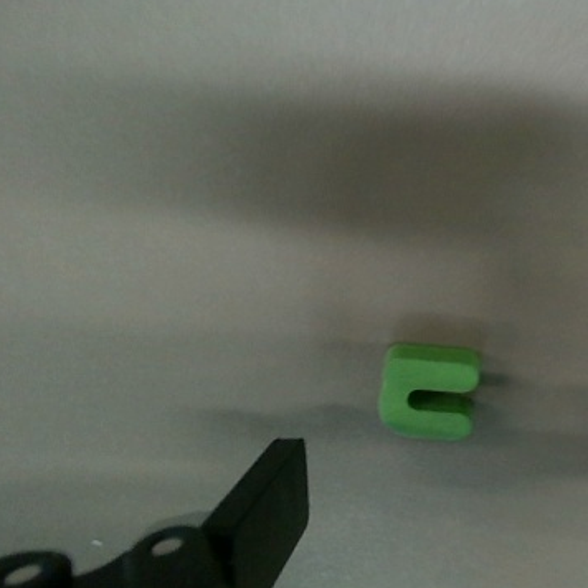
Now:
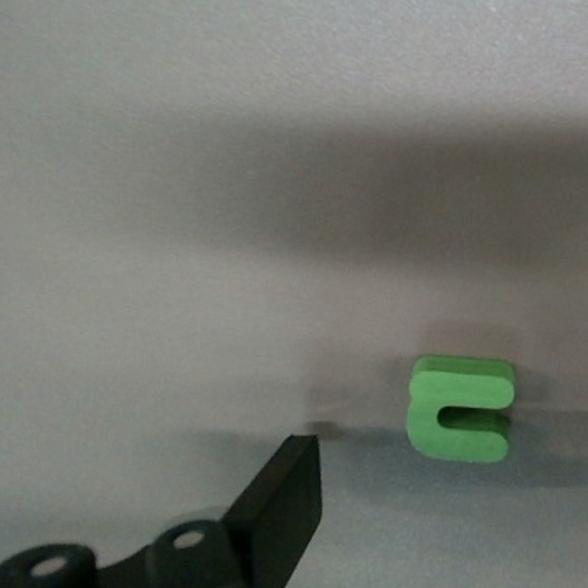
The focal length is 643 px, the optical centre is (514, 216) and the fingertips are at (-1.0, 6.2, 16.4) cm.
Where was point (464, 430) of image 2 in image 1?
[432, 411]
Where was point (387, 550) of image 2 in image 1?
[356, 519]
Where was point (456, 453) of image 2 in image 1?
[424, 432]
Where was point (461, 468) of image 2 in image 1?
[428, 444]
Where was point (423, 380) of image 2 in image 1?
[395, 366]
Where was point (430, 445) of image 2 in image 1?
[400, 425]
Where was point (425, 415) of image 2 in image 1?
[396, 397]
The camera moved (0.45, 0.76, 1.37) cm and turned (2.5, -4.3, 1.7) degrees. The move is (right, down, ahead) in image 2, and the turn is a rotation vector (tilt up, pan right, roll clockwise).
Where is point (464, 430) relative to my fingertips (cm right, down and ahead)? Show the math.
Same point in image 1: (432, 411)
Lens distortion: small
Corrected for the turn = (432, 411) rotated by (-2.5, 4.3, -1.7) degrees = (486, 442)
Parallax in x = 486 - 464 = 22 px
Pixels from centre = 486 - 514 = -28 px
Depth = (focal length * move right - pixels from centre * move ahead) / parallax = (643 * 0.45 - (-28) * 1.37) / 22 = (289.35 - (-38.36)) / 22 = 327.71 / 22 = 14.9 cm
Right of the camera = (x - centre x) * depth / focal length = (464 - 514) * 14.9 / 643 = -1.2 cm
Down from the camera = (y - centre y) * depth / focal length = (430 - 216) * 14.9 / 643 = 5.0 cm
From the fingertips = (right, down, depth) - fingertips = (-1.2, 5.0, 14.9) - (-1.0, 6.2, 16.4) = (-0.2, -1.2, -1.5) cm
Between the fingers? maybe
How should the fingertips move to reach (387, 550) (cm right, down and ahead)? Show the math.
Same point in image 1: (356, 519)
Lens distortion: small
Corrected for the turn = (356, 519) rotated by (-2.5, 4.3, -1.7) degrees = (413, 553)
Parallax in x = 413 - 387 = 26 px
Pixels from centre = 413 - 514 = -101 px
Depth = (focal length * move right - pixels from centre * move ahead) / parallax = (643 * 0.45 - (-101) * 1.37) / 26 = (289.35 - (-138.37)) / 26 = 427.72 / 26 = 16.5 cm
Right of the camera = (x - centre x) * depth / focal length = (387 - 514) * 16.5 / 643 = -3.3 cm
Down from the camera = (y - centre y) * depth / focal length = (550 - 216) * 16.5 / 643 = 8.6 cm
From the fingertips = (right, down, depth) - fingertips = (-3.3, 8.6, 16.5) - (-1.0, 6.2, 16.4) = (-2.3, 2.4, 0.1) cm
Between the fingers? no
